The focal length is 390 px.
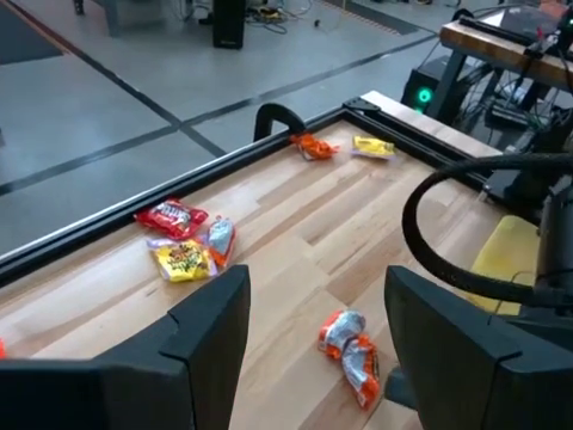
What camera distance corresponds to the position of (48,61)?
2.770 meters

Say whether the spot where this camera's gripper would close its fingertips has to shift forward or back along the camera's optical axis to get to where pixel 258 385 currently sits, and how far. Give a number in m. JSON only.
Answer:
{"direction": "forward", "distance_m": 0.264}

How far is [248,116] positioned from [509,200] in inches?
84.33

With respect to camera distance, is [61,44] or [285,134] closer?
[285,134]

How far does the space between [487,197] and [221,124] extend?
2024 mm

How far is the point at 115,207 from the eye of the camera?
0.505 metres

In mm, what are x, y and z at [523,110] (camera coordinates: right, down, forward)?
(1621, -715, 2630)

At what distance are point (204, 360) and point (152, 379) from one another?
0.020 m

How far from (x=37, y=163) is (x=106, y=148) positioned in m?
0.337

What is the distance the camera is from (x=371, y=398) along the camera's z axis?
0.372 metres

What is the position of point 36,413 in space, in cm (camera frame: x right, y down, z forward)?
(-2.3, 1.9, 3.5)

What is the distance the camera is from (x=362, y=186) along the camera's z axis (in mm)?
642

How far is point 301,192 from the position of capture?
606mm

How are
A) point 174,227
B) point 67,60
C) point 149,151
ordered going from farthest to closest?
point 67,60 → point 149,151 → point 174,227

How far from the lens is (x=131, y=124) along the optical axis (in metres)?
2.315

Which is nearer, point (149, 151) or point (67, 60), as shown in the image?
point (149, 151)

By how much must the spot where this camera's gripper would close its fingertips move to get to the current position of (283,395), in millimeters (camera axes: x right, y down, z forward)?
(-13, 154, 260)

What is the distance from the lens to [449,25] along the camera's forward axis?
160.7 cm

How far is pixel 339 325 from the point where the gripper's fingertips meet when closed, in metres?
0.321

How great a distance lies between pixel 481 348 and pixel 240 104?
2.766 m

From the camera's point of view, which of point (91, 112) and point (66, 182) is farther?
point (91, 112)

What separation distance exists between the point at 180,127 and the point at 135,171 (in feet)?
1.672

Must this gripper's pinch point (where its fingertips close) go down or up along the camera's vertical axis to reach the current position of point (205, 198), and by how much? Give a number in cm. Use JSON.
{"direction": "up", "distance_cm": 4.3}

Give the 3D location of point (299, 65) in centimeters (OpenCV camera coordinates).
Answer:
(10.9, -130.5, 337.7)

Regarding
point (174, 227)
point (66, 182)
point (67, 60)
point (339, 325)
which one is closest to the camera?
point (339, 325)

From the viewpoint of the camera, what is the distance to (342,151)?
0.716 meters

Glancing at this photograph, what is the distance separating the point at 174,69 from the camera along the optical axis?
9.743ft
